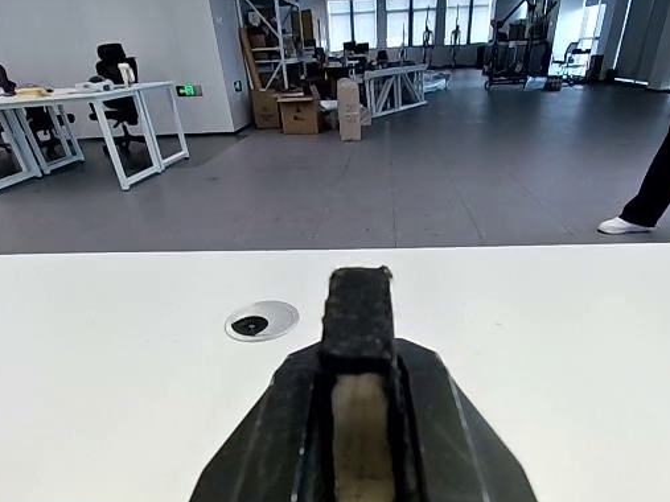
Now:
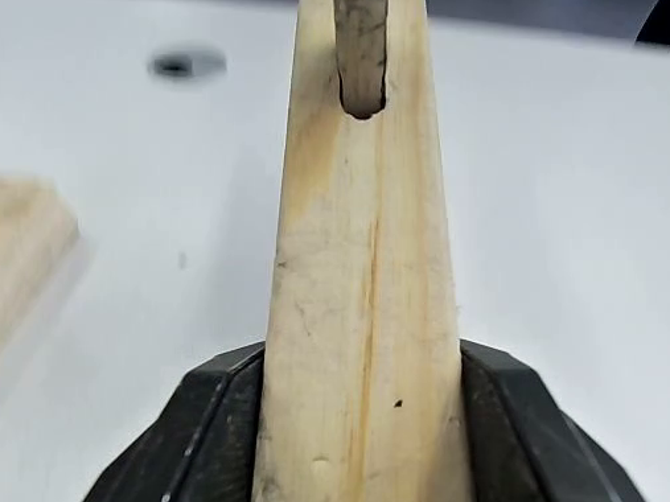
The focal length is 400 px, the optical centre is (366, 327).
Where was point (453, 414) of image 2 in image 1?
moved
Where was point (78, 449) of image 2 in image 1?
out of view
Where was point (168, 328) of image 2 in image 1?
out of view
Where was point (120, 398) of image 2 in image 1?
out of view
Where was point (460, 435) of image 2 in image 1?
moved
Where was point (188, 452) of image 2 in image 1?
on the gripper
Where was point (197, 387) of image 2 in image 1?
on the gripper
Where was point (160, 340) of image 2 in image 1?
out of view
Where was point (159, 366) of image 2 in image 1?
out of view
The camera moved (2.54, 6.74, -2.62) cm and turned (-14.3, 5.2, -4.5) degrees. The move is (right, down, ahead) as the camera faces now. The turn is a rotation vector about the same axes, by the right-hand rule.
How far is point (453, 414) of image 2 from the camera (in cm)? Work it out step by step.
Match in image 1: it moved, so can't triangulate
Estimated depth ≈ 7.9 cm
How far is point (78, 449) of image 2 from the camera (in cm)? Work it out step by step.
Match in image 1: out of view, so can't triangulate
Estimated depth ≈ 14.9 cm
